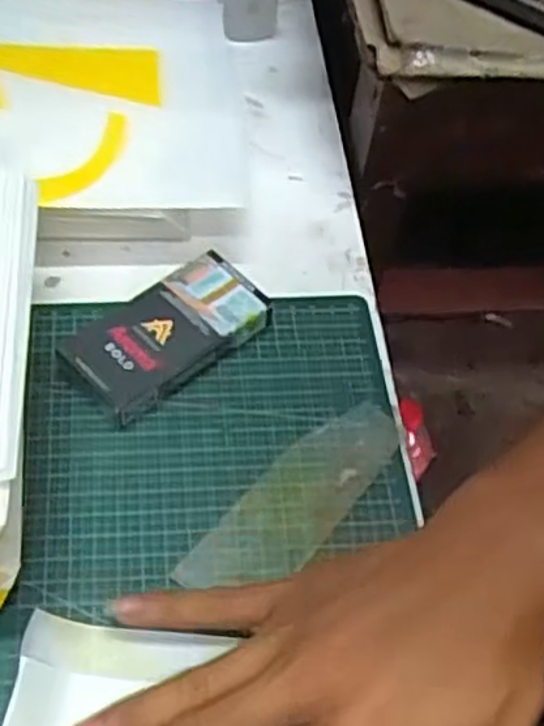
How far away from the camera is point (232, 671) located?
0.953ft

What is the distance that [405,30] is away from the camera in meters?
0.419

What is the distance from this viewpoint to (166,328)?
0.396 metres

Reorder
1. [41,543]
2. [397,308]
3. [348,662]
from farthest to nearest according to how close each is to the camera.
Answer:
[397,308]
[41,543]
[348,662]

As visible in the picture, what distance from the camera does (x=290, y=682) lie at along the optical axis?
27.7 centimetres

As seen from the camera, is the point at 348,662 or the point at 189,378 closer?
the point at 348,662

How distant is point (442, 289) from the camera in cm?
95.7

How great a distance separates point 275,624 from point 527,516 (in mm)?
97

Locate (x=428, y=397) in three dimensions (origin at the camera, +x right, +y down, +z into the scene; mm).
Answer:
(223, 52, 1226)

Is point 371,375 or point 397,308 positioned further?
point 397,308

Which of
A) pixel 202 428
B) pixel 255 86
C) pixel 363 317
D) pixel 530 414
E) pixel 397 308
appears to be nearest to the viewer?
pixel 202 428

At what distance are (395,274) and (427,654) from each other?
2.325 ft

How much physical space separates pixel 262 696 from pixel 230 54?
1.370ft

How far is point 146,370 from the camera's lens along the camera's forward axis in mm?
383

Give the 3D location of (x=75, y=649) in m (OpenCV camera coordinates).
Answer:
(-0.076, 0.110, 0.312)

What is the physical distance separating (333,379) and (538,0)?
0.211 m

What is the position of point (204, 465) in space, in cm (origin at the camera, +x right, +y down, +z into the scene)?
(-3.1, 4.6, 37.3)

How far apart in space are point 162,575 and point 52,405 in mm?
100

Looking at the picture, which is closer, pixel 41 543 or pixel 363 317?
pixel 41 543

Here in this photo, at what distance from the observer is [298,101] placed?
54.3cm

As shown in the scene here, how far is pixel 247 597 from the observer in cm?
31.2

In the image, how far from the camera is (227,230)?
0.463 meters

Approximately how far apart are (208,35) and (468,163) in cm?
18.4
